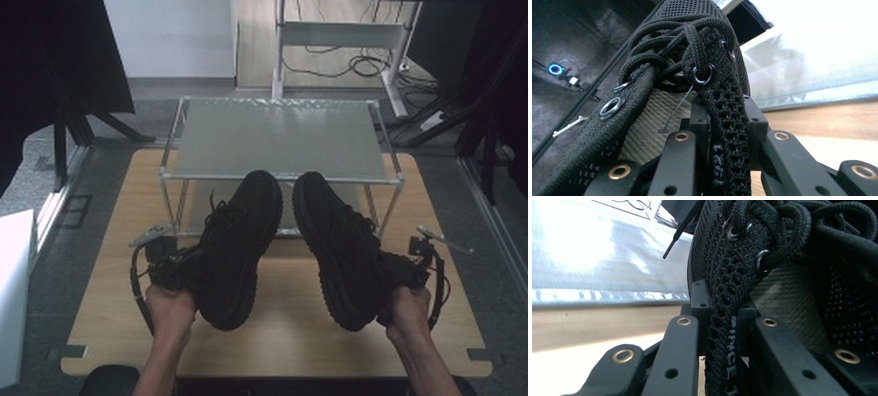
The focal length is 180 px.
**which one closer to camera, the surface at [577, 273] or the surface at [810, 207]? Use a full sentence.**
Comparing the surface at [577, 273] with the surface at [810, 207], the nearer to the camera is the surface at [810, 207].

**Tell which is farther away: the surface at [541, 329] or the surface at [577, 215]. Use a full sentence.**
Between the surface at [541, 329] and the surface at [577, 215], the greater distance from the camera belongs to the surface at [577, 215].

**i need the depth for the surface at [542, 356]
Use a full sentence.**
The distance from the camera to the surface at [542, 356] comes out to 17.6 cm.

